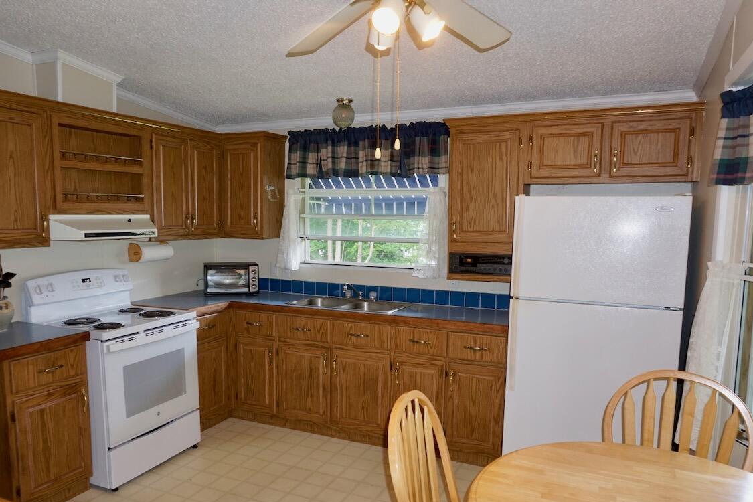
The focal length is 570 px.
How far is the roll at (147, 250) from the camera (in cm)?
428.2
